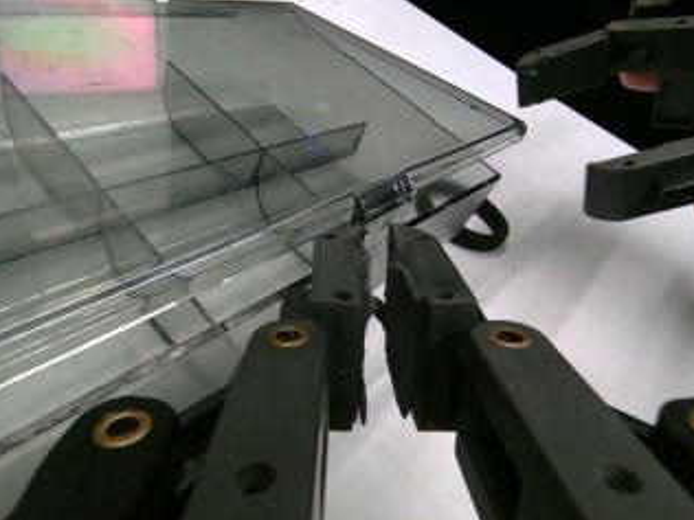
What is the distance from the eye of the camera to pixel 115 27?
16.3 centimetres

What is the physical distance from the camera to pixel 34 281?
0.410ft

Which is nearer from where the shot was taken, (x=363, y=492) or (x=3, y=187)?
(x=363, y=492)

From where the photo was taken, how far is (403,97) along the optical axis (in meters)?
0.193

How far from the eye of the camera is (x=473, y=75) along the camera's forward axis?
398 mm

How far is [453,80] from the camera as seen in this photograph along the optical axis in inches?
14.67

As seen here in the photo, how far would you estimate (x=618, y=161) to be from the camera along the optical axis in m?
0.154

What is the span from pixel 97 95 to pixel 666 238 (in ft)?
1.113

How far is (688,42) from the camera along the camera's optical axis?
19.6cm

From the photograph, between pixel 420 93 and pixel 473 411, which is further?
pixel 420 93

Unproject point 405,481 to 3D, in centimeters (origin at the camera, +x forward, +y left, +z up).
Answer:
(13.1, -1.6, -6.1)

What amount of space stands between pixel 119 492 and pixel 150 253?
76 mm

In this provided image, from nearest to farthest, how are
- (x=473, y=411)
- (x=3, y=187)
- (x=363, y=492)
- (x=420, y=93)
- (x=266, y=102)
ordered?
1. (x=473, y=411)
2. (x=363, y=492)
3. (x=3, y=187)
4. (x=420, y=93)
5. (x=266, y=102)

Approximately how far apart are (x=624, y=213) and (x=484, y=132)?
62mm

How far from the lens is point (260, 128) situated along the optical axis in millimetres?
221

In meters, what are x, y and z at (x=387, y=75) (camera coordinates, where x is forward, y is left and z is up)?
(0.199, -0.017, 0.077)

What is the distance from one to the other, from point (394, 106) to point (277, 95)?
0.067 meters

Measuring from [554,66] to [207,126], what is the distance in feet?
0.508

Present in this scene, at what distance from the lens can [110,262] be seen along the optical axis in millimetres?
139

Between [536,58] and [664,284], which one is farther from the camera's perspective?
[664,284]

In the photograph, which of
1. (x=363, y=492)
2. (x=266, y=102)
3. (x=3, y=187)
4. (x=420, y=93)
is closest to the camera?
(x=363, y=492)

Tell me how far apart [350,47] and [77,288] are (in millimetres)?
147

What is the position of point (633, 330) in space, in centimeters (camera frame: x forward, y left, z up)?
(22.5, -13.5, -3.3)
